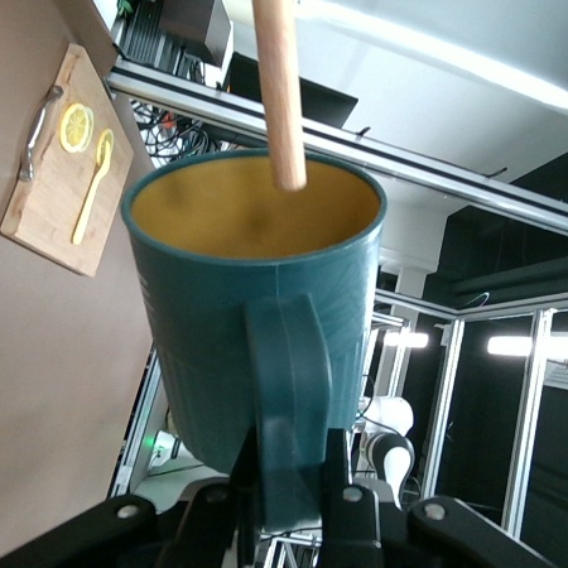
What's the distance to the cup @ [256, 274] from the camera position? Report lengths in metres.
0.114 metres or so.
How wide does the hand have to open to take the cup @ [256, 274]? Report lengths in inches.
Somewhere near 2.5 inches.
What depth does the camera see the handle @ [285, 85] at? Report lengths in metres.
Close to 0.128 metres.
